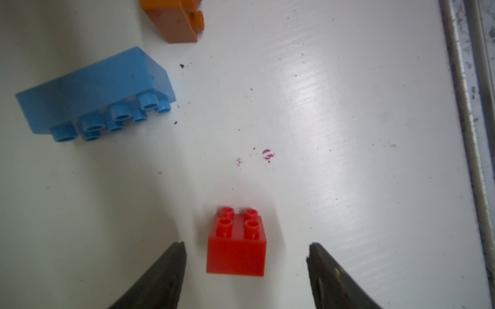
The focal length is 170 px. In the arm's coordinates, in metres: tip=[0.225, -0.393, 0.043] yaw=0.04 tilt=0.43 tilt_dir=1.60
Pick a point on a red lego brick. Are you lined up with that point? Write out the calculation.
Red lego brick: at (236, 246)
Going straight down, the gripper lands at: (246, 251)
Offset right in the image ≈ -0.006 m
Offset up in the image ≈ 0.004 m
Image right, in the arm's axes = (cos(yaw), sin(yaw)) = (cos(0.04), sin(0.04)) = (0.999, 0.040)
Image up, in the arm's axes = (-sin(yaw), cos(yaw)) = (-0.040, 0.999)
Move = offset right × image right + offset up × image up = -0.006 × (0.999, 0.040) + 0.004 × (-0.040, 0.999) = (-0.006, 0.004) m
Target = tip + move = (0.225, -0.393) + (-0.006, 0.004) = (0.219, -0.389) m
Length of the move = √((-0.006)² + 0.004²) = 0.007 m
Lined up (within 0.02 m)? 0.007 < 0.02, so yes
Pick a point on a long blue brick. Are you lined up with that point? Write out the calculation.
Long blue brick: at (93, 99)
Going straight down, the gripper lands at: (246, 251)
Offset right in the image ≈ -0.074 m
Offset up in the image ≈ 0.076 m
Image right, in the arm's axes = (cos(yaw), sin(yaw)) = (cos(0.04), sin(0.04)) = (0.999, 0.040)
Image up, in the arm's axes = (-sin(yaw), cos(yaw)) = (-0.040, 0.999)
Move = offset right × image right + offset up × image up = -0.074 × (0.999, 0.040) + 0.076 × (-0.040, 0.999) = (-0.077, 0.073) m
Target = tip + move = (0.225, -0.393) + (-0.077, 0.073) = (0.148, -0.320) m
Length of the move = √((-0.077)² + 0.073²) = 0.106 m
Lined up (within 0.02 m)? 0.106 ≥ 0.02, so no
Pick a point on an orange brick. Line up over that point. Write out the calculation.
Orange brick: at (179, 20)
Going straight down, the gripper lands at: (246, 251)
Offset right in the image ≈ -0.034 m
Offset up in the image ≈ 0.115 m
Image right, in the arm's axes = (cos(yaw), sin(yaw)) = (cos(0.04), sin(0.04)) = (0.999, 0.040)
Image up, in the arm's axes = (-sin(yaw), cos(yaw)) = (-0.040, 0.999)
Move = offset right × image right + offset up × image up = -0.034 × (0.999, 0.040) + 0.115 × (-0.040, 0.999) = (-0.039, 0.114) m
Target = tip + move = (0.225, -0.393) + (-0.039, 0.114) = (0.186, -0.279) m
Length of the move = √((-0.039)² + 0.114²) = 0.120 m
Lined up already (within 0.02 m)? 0.120 ≥ 0.02, so no
